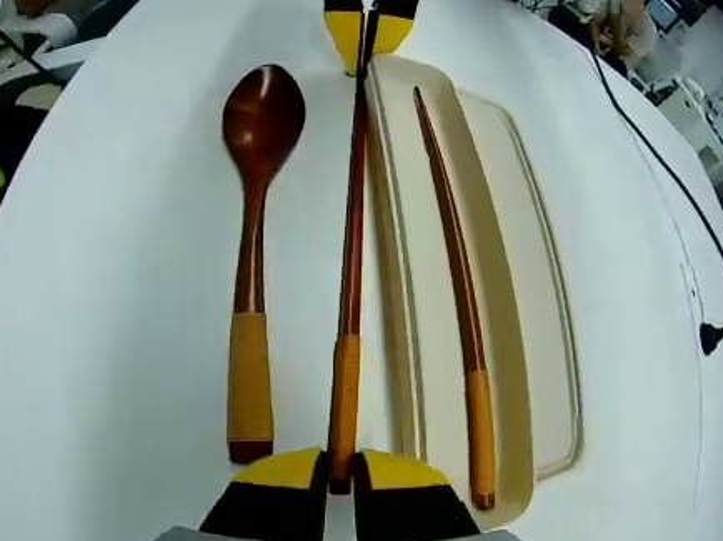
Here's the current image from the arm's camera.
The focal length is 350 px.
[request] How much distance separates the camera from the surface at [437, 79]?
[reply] 7.7 inches
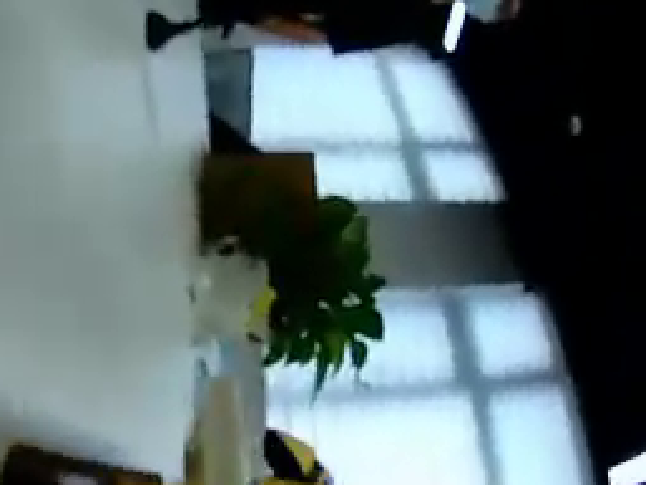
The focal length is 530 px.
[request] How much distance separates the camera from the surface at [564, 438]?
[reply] 104.8 inches
